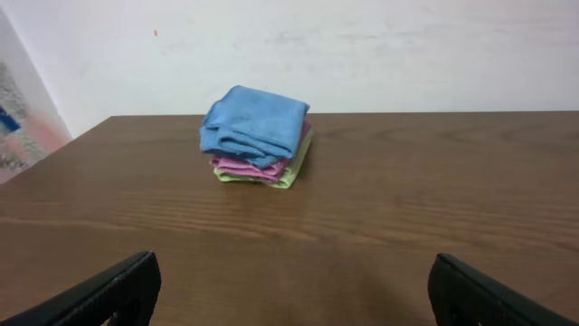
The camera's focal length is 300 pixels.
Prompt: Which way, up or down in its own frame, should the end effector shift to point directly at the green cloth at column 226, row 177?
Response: down

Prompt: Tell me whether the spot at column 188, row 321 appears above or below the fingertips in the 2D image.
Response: below

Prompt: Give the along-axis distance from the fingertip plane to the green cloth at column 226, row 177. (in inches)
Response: about 11.9 in

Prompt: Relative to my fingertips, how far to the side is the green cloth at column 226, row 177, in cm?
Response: left by 9.5 cm

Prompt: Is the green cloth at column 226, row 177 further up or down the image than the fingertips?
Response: up

